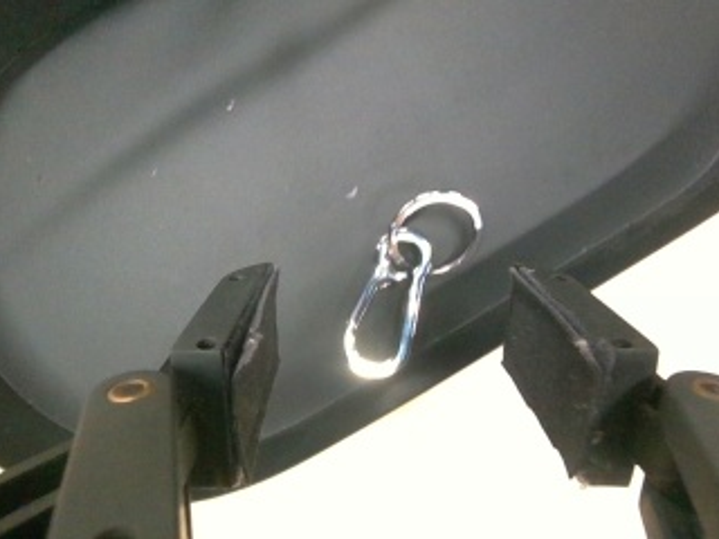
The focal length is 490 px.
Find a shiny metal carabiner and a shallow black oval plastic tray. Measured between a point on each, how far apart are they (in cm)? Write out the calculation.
Shiny metal carabiner: at (374, 369), depth ≈ 16.2 cm
Shallow black oval plastic tray: at (129, 147), depth ≈ 15.8 cm
Difference across the image ≈ 10.8 cm
Depth difference = 16.2 − 15.8 = 0.4 cm
Straight-line distance = √(difference across the image² + depth difference²) = √(10.8² + 0.4²) = 10.8 cm
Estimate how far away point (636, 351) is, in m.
0.069
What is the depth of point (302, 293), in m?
0.162
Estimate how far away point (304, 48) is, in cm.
15.7
